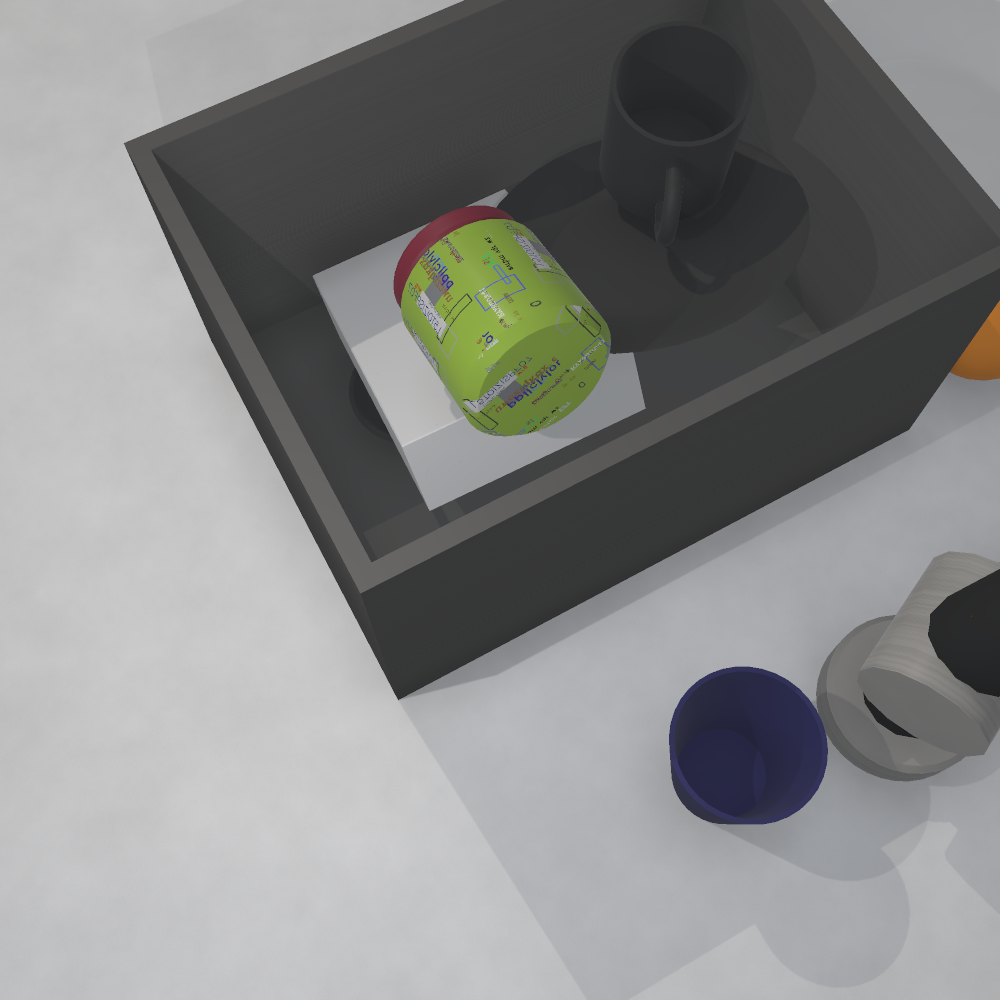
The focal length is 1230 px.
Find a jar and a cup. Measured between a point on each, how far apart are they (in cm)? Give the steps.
Jar: pixel (500, 321), depth ≈ 60.7 cm
Cup: pixel (746, 747), depth ≈ 76.8 cm
Gap across the image ≈ 28.8 cm
Depth gap = 76.8 - 60.7 = 16.1 cm
Distance = √(gap across the image² + depth gap²) = √(28.8² + 16.1²) = 33.0 cm
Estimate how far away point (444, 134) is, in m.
0.799
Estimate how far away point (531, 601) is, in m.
0.744
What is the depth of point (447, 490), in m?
0.733
